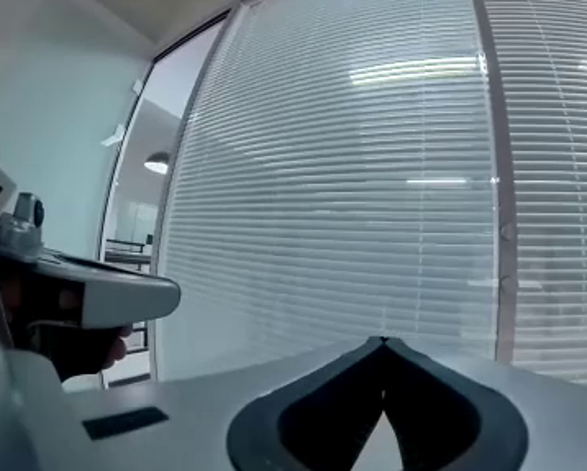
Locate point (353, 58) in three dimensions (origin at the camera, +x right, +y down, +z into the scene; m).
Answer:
(0.132, -0.481, 0.567)

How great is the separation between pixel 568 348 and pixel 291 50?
106.8cm

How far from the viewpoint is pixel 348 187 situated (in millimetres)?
533

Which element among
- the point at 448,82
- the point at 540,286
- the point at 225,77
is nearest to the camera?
the point at 540,286

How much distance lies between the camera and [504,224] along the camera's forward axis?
1.054 ft

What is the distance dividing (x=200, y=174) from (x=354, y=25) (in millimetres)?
686

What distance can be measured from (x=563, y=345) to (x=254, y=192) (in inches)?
30.42

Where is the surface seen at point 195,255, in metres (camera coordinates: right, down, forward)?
(-0.307, 0.062, 0.809)

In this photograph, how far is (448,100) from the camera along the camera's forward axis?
410mm

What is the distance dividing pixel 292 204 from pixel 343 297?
0.832ft

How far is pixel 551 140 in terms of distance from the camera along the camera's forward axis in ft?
0.893

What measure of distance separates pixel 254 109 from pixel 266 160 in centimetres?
20.7

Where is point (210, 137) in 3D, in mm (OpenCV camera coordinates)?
(-303, -334, 865)

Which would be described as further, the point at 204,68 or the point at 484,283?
the point at 204,68

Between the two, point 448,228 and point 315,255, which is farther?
point 315,255

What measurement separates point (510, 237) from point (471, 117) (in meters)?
0.263

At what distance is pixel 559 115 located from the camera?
259mm

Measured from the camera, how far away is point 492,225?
34.3cm

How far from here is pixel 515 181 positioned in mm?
314

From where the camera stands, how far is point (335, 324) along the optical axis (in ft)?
1.662

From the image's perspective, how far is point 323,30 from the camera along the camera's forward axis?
652 millimetres

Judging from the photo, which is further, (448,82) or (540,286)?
(448,82)

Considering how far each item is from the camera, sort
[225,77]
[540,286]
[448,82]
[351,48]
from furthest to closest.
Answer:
[225,77] > [351,48] > [448,82] > [540,286]
